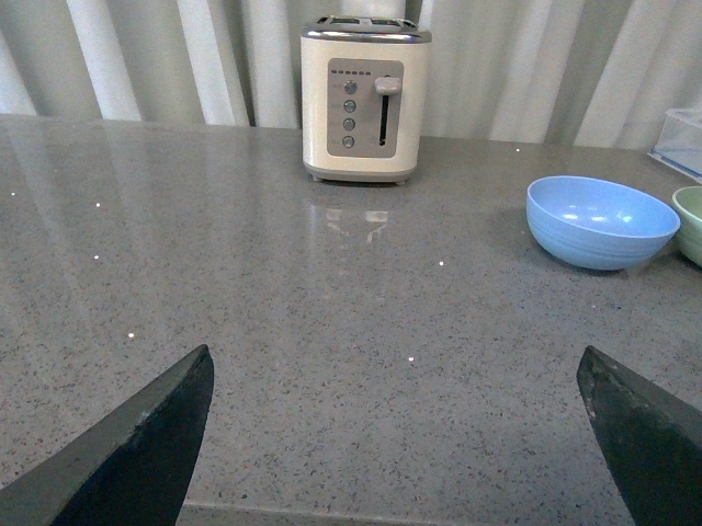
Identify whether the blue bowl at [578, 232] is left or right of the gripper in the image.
Right

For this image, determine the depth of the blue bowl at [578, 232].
37.3 centimetres

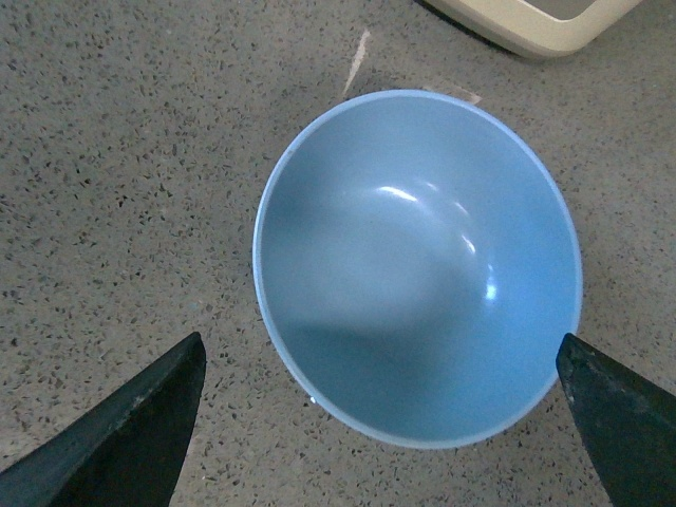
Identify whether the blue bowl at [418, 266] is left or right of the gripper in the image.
Right

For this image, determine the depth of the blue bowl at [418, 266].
21.1 centimetres

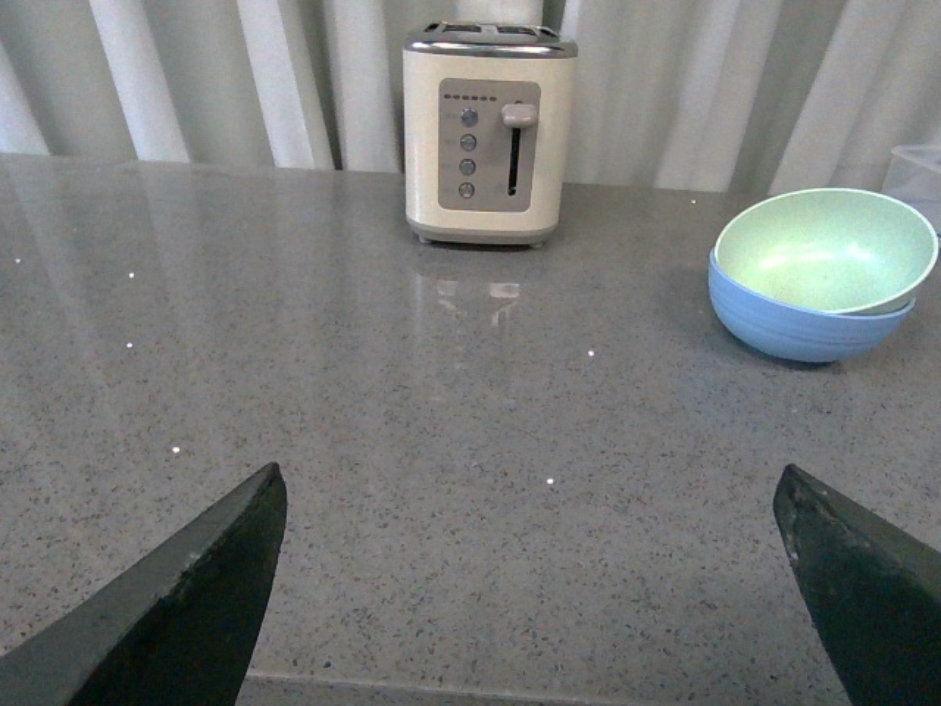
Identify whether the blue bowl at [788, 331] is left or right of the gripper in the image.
Right

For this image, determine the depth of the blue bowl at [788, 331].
38.0 centimetres

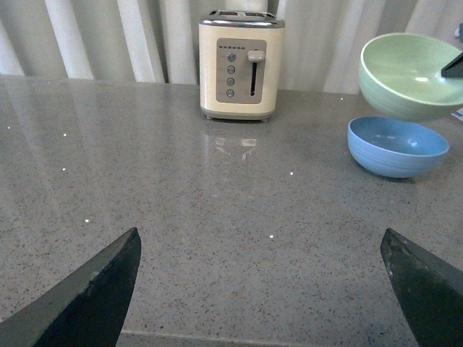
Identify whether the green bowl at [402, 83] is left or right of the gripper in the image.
Right

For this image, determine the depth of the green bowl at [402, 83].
40.6 centimetres

